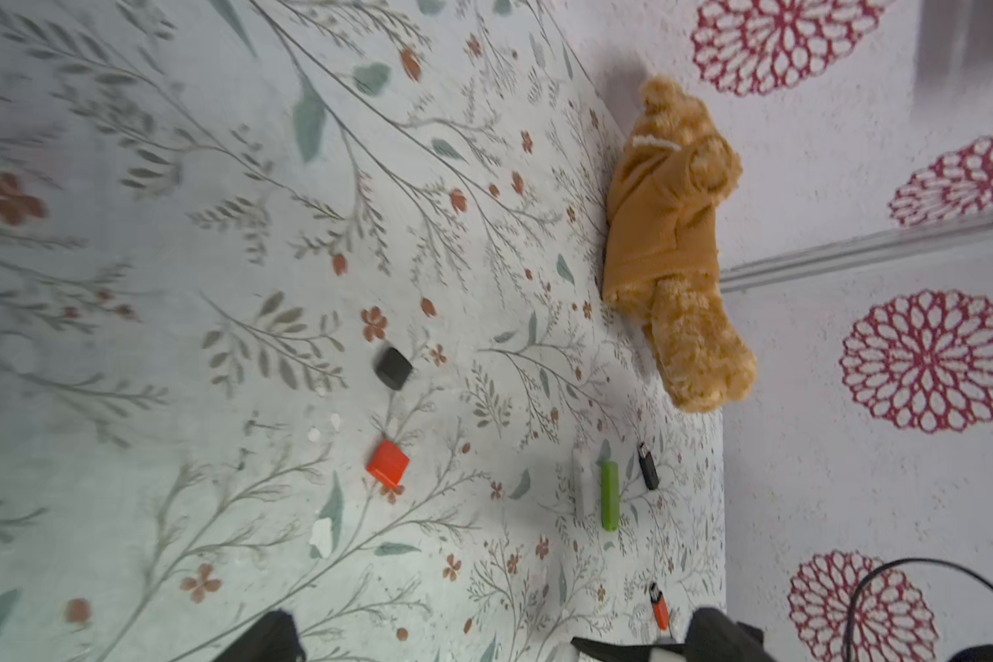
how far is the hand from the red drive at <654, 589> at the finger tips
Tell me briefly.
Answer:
Looks like 45.0 cm.
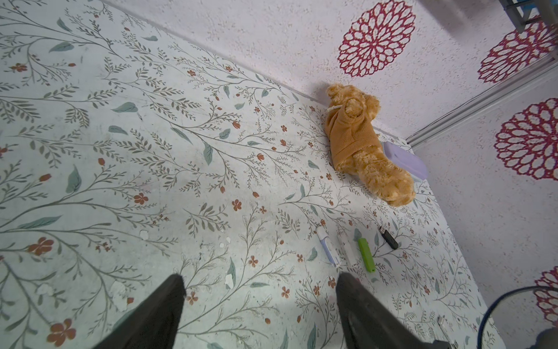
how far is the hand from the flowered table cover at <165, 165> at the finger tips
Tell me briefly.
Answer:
Looks like 24.4 cm.
